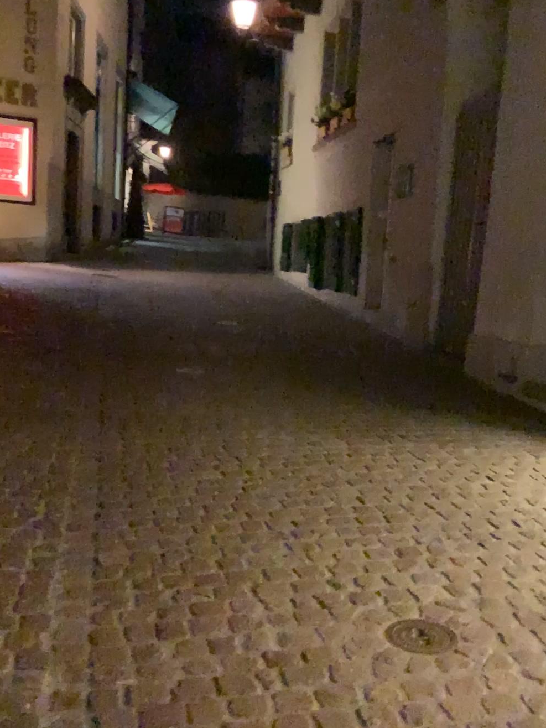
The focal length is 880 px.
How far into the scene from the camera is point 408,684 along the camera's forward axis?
7.06 ft

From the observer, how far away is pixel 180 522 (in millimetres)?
3234

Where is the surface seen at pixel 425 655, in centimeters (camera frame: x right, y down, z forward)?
(40, 77, 230)

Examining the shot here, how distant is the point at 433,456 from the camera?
4161mm

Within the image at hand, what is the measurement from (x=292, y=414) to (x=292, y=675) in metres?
2.70

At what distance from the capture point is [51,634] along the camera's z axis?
2.37 metres

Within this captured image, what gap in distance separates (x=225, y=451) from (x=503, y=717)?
2.28 meters

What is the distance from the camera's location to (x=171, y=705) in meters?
2.05

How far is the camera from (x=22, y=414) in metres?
4.54

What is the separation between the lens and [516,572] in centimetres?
286

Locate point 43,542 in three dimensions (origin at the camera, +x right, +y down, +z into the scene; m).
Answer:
(-0.78, 0.61, 2.98)

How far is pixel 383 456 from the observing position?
4131 millimetres

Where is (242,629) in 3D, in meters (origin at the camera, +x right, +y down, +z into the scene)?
(-0.08, 0.74, 2.43)

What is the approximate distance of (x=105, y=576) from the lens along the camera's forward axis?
2.75 metres
